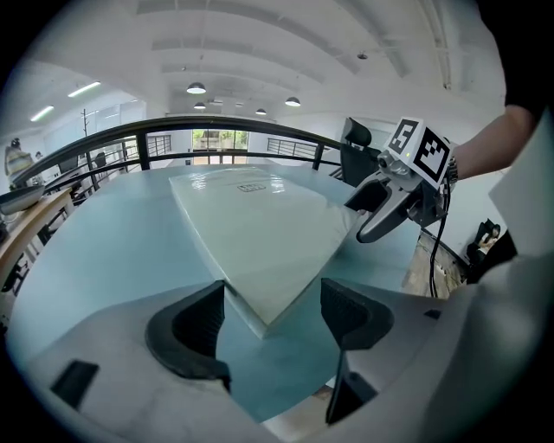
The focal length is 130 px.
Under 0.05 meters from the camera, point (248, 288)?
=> No
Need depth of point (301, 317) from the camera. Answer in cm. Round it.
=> It's roughly 12 centimeters from the lens.
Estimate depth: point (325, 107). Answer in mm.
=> I'd estimate 3902 millimeters.
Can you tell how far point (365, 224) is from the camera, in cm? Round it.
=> 16 centimeters from the camera.
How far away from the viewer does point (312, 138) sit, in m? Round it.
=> Somewhere near 1.05 meters.
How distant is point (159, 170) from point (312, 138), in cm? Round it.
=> ~116 centimeters
